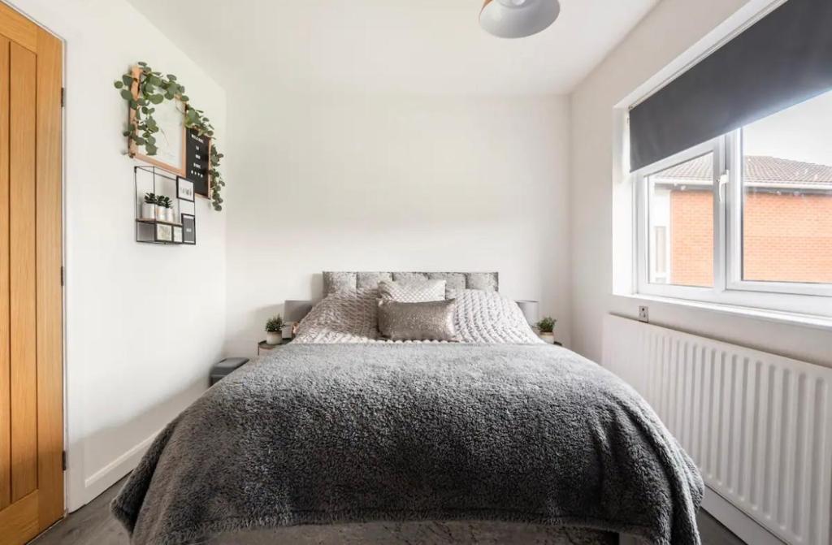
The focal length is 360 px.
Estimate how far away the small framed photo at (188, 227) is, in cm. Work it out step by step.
Edge pixels: (188, 214), (189, 244)
Real span ≈ 19.5 cm
Apparent span = √((189 − 188)² + (244 − 214)²) = 30 px
Distance from the camera = focal length × real span / apparent span = 360 × 19.5 / 30 = 234.0 cm
